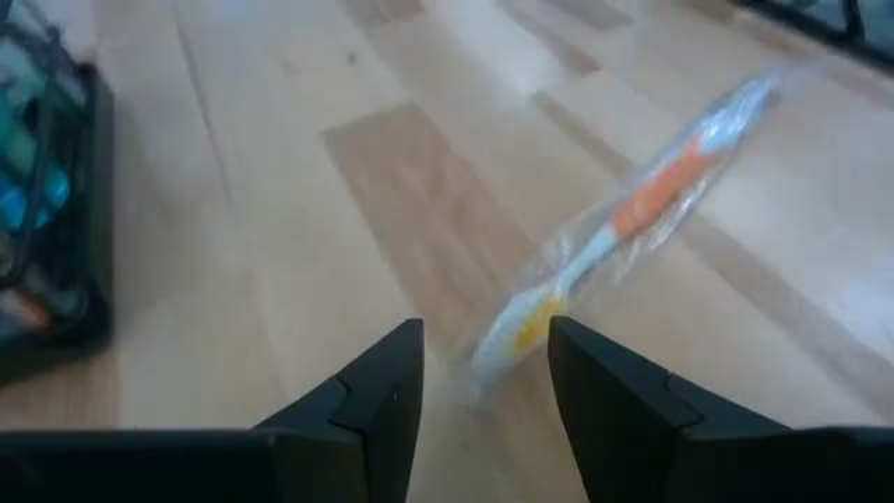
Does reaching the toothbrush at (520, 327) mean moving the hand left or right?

right

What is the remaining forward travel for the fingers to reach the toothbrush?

23 millimetres

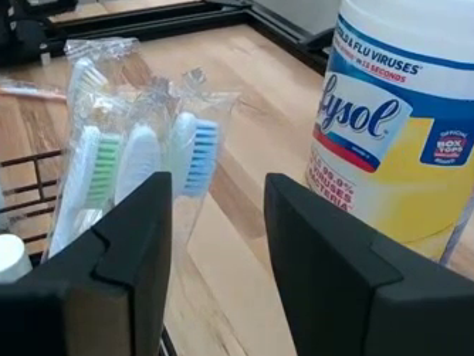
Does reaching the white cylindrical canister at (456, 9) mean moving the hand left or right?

right

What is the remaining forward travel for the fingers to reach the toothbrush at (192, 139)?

46 millimetres

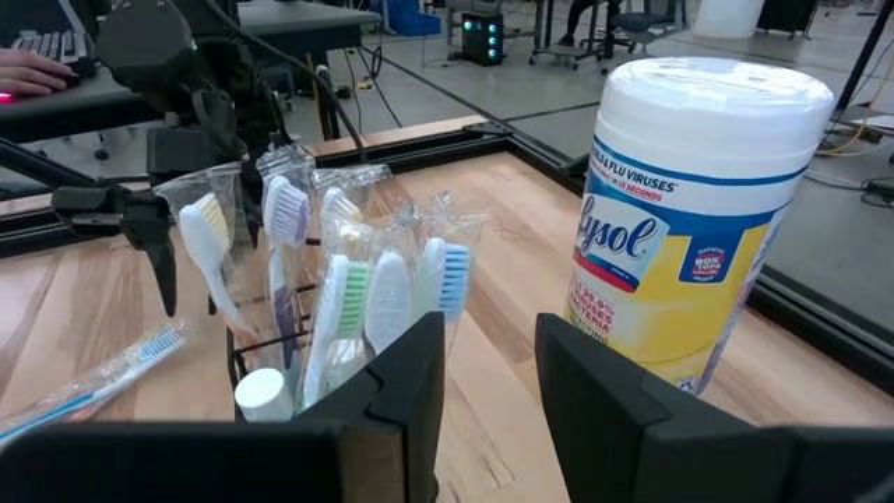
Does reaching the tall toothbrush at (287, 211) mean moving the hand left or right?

left

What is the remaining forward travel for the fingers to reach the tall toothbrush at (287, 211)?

87 millimetres

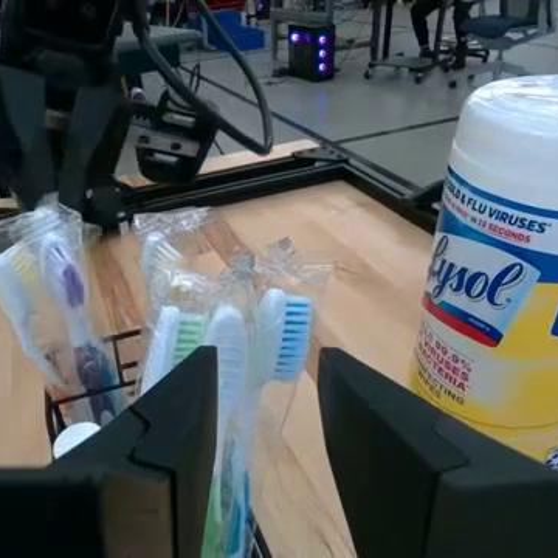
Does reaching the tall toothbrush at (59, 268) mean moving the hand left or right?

left

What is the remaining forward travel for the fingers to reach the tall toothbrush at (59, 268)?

85 millimetres

